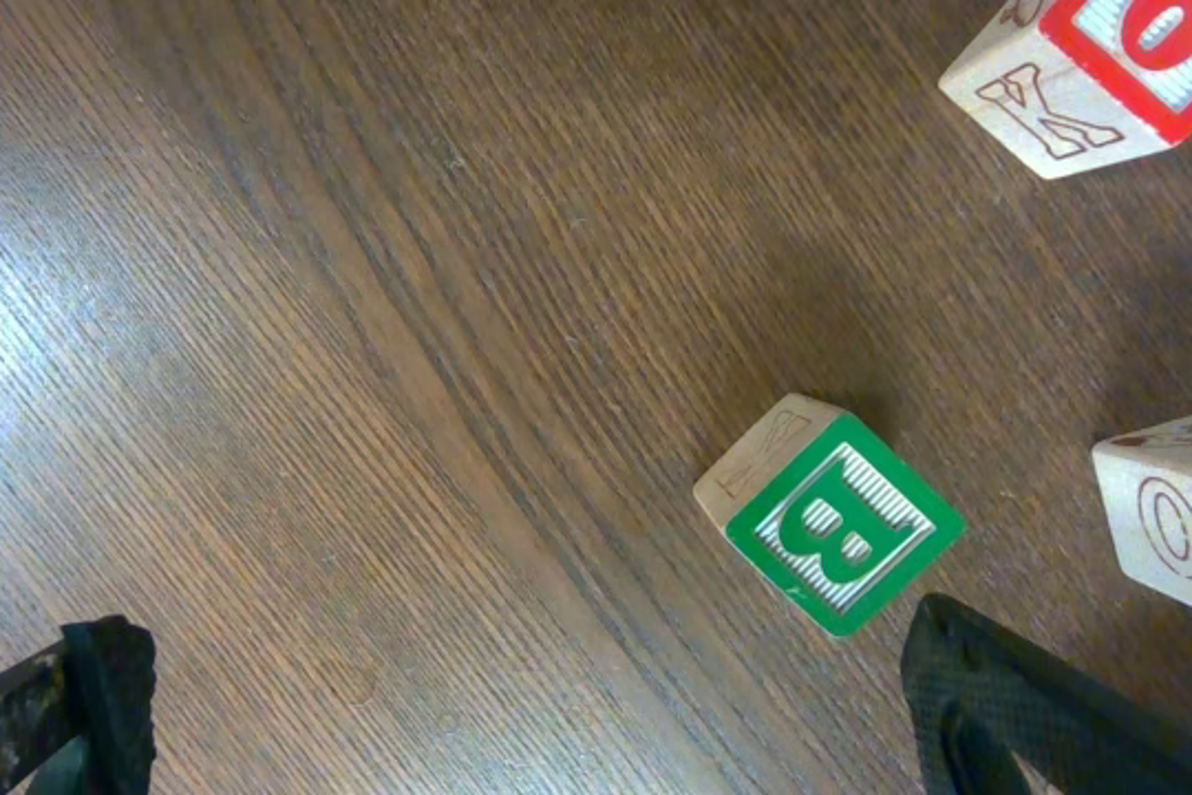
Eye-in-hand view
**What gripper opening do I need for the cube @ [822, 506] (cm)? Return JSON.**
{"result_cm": 5.0}

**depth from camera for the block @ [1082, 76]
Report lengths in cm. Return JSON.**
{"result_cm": 14.5}

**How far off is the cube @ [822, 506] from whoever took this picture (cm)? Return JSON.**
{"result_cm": 15.7}

